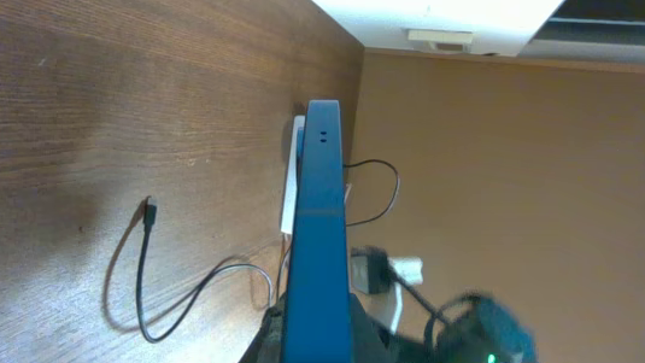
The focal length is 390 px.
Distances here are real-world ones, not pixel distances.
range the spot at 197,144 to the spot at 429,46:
0.662 m
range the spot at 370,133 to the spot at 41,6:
0.842 m
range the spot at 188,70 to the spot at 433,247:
0.783 m
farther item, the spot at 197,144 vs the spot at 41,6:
the spot at 197,144
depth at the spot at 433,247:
0.995 m
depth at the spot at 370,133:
1.034 m
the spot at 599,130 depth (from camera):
0.832 m
